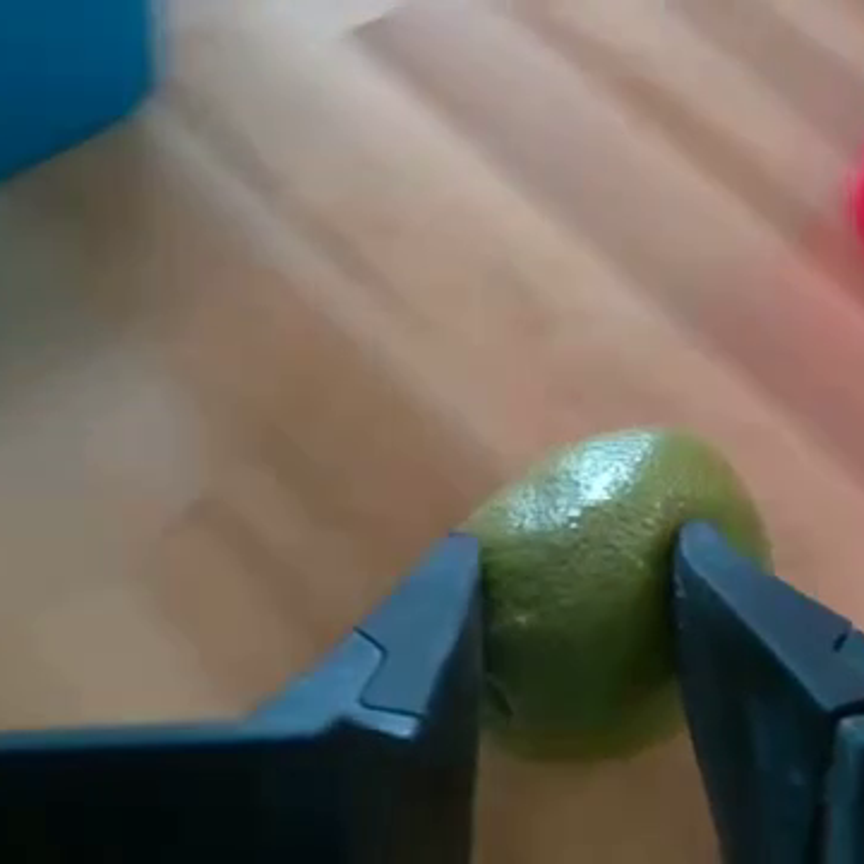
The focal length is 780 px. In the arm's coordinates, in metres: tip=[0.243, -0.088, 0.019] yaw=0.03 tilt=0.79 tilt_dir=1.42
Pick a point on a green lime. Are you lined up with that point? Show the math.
Green lime: at (584, 589)
Spot straight below the gripper: (597, 564)
Gap right in the picture ≈ -0.004 m
Gap up in the picture ≈ -0.005 m
Picture right, in the arm's axes = (cos(yaw), sin(yaw)) = (cos(0.03), sin(0.03)) = (1.000, 0.030)
Picture up, in the arm's axes = (-sin(yaw), cos(yaw)) = (-0.030, 1.000)
Move = gap right × picture right + gap up × picture up = -0.004 × (1.000, 0.030) + (-0.005) × (-0.030, 1.000) = (-0.004, -0.005) m
New position = tip + move = (0.243, -0.088) + (-0.004, -0.005) = (0.239, -0.093) m
Distance to move = √((-0.004)² + (-0.005)²) = 0.006 m
Lined up (within 0.02 m)? 0.006 < 0.02, so yes
